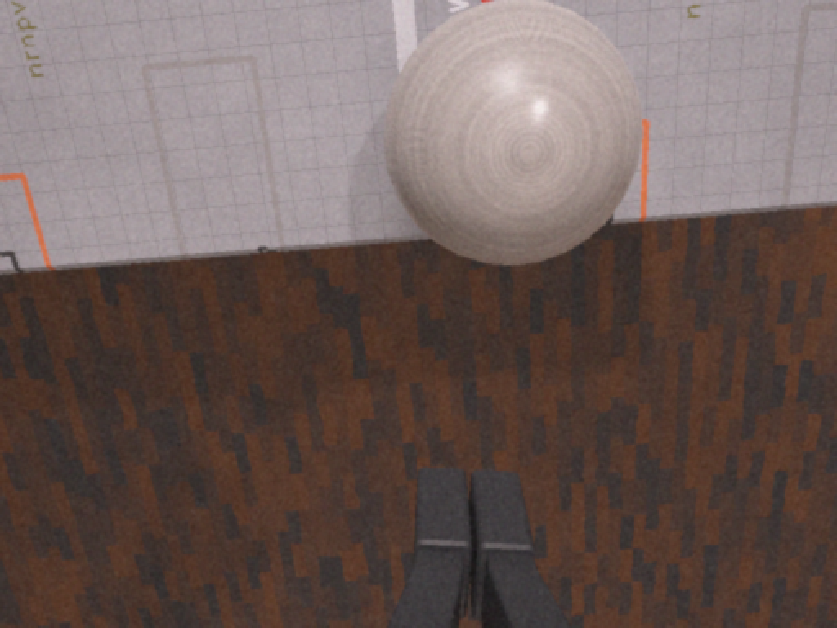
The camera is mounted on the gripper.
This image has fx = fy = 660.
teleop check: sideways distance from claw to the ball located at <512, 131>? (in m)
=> Right: 0.011 metres.
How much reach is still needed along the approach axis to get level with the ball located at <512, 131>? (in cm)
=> 4.5 centimetres.
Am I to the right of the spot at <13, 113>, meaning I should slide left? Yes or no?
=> Yes.
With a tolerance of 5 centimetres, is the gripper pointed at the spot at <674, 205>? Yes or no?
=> No.
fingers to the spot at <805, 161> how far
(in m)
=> 0.167 metres.
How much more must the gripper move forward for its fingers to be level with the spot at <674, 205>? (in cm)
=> 11.3 centimetres.
